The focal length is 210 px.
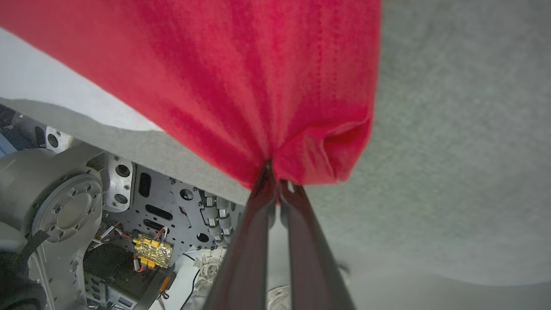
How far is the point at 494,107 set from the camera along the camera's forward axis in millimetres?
77

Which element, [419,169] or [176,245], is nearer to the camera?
[419,169]

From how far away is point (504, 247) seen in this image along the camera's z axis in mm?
112

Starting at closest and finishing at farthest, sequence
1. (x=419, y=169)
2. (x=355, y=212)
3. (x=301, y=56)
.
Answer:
(x=301, y=56) → (x=419, y=169) → (x=355, y=212)

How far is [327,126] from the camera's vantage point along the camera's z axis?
0.089m

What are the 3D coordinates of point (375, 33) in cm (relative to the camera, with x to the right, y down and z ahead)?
(3.4, -4.0, 7.0)

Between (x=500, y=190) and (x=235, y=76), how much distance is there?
135 mm

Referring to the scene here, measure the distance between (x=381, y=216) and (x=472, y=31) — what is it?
0.309 feet

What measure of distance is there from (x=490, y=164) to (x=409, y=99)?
5.1cm

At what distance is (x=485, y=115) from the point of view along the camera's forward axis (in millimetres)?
79

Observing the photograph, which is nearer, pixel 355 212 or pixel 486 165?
pixel 486 165

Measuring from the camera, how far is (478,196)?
3.94 inches

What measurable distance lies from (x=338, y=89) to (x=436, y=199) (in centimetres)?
7.9

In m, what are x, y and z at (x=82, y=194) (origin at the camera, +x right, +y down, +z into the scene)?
(-0.332, 0.073, 0.355)

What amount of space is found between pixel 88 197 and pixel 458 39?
0.512 metres

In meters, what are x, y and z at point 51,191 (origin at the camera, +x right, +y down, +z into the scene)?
(-0.330, 0.057, 0.297)

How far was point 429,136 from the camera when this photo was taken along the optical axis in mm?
87

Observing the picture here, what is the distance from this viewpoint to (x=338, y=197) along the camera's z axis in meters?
0.118

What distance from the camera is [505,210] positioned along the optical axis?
10.2 centimetres

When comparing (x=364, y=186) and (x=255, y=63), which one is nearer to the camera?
(x=255, y=63)

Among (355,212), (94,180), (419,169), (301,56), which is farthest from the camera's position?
(94,180)

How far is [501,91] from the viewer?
0.074 m

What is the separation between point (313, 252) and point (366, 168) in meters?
0.059
